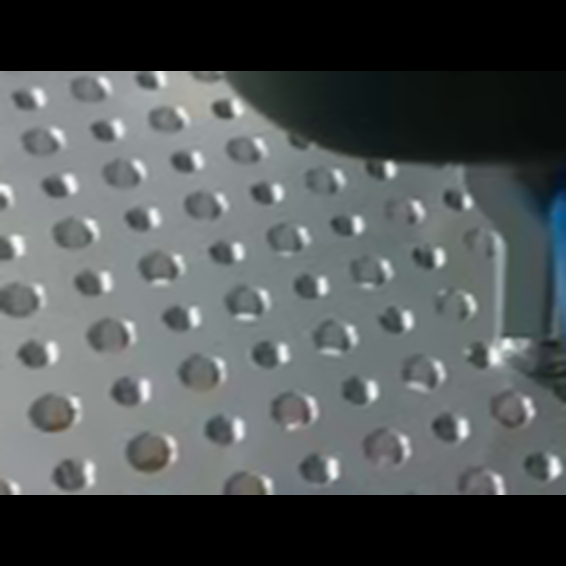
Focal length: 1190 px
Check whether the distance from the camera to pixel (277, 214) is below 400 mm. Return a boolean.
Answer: True
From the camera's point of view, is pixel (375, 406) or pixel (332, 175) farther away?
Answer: Pixel (332, 175).
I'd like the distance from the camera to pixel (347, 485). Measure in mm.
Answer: Roughly 231 mm.
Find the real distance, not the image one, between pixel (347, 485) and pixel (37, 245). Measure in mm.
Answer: Roughly 85 mm.
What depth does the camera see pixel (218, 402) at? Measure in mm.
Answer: Roughly 241 mm.
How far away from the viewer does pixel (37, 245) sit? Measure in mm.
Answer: Roughly 262 mm.
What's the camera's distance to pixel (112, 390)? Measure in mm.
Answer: Roughly 242 mm.
